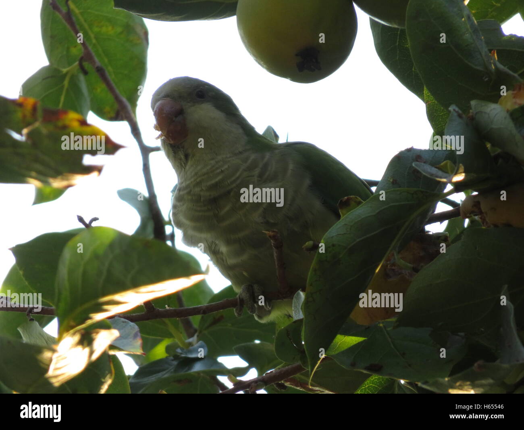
Question: Along the viewing direction, how far away is the green parrot in millimeters?
Answer: 416 millimetres

Question: how far behind the spot at (375,247), depth-wise, is the spot at (192,146) in millimeters?
Answer: 185 millimetres

Question: Tell me: the spot at (162,330) or the spot at (492,233), which is nearer the camera?
Answer: the spot at (492,233)

Question: In the actual world, the spot at (375,247) is how far from the green parrot at (245,192) in millimeters?
Answer: 141 millimetres

Question: How far apart, point to point, are the spot at (192,146) and the spot at (492,233) in millimeters?
Answer: 216 millimetres

